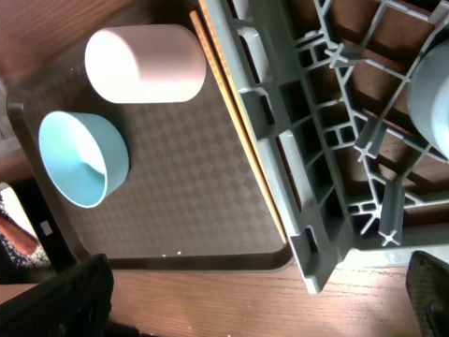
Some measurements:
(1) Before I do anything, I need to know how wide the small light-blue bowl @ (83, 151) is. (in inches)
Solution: The breadth of the small light-blue bowl @ (83, 151) is about 4.5 inches.
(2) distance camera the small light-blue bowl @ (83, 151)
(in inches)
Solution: The picture puts the small light-blue bowl @ (83, 151) at a depth of 16.1 inches.
